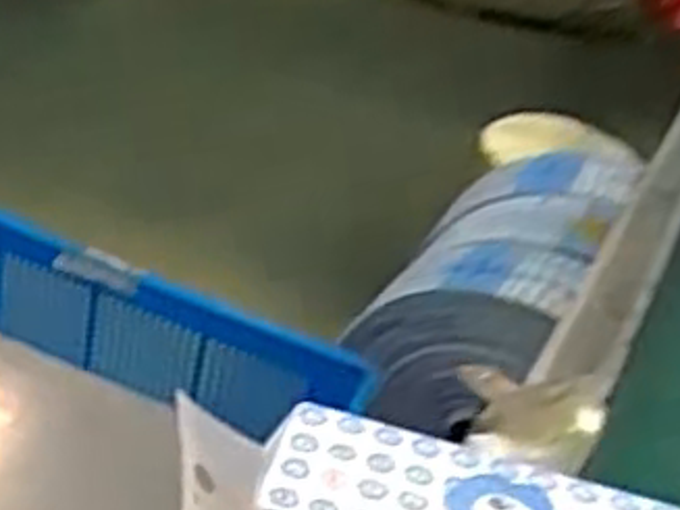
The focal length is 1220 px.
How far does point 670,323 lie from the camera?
129.6 cm

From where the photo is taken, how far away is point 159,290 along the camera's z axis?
1.55m

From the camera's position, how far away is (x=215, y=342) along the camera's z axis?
1.56m

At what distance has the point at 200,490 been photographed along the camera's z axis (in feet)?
2.31

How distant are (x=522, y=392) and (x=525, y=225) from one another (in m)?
1.10

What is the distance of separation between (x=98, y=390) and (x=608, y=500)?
15.83 inches

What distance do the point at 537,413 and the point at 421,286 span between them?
965 mm

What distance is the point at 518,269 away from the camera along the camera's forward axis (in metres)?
1.77

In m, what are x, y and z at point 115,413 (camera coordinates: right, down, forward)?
(-0.169, 0.120, 0.914)

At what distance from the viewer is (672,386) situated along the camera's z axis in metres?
1.30

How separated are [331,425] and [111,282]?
0.96 meters

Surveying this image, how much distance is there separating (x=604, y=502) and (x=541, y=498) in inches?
1.18

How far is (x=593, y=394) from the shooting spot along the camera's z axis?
84.4 cm

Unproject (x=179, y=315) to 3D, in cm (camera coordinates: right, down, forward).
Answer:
(-20.1, 7.6, 154.7)

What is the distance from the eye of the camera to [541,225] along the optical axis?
196.8 cm

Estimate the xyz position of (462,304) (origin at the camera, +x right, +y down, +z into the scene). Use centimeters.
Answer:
(16.1, 7.2, 176.0)

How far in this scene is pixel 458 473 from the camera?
0.66m
